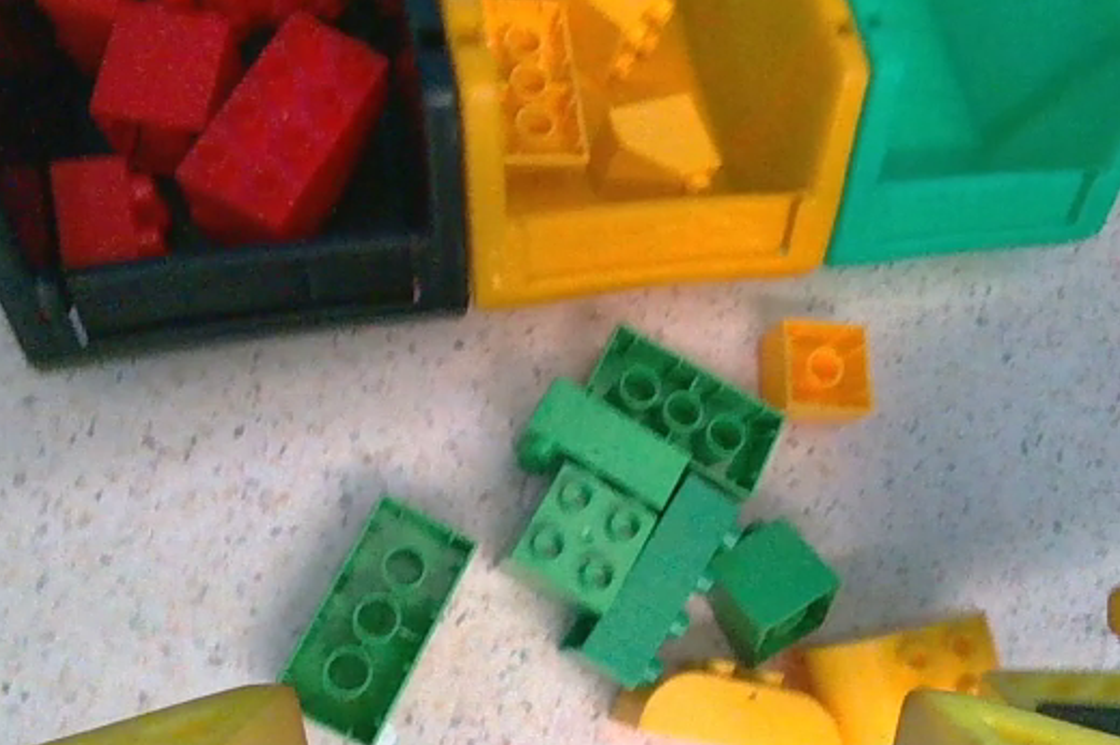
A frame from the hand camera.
The width of the lone green brick is 32 mm.
In camera coordinates, the yellow bin has a depth of 260 mm.
At full length, the lone green brick measures close to 64 mm.
Taking depth into account, the lone green brick at pixel (375, 619) and the yellow bin at pixel (640, 246) are 136 mm apart.
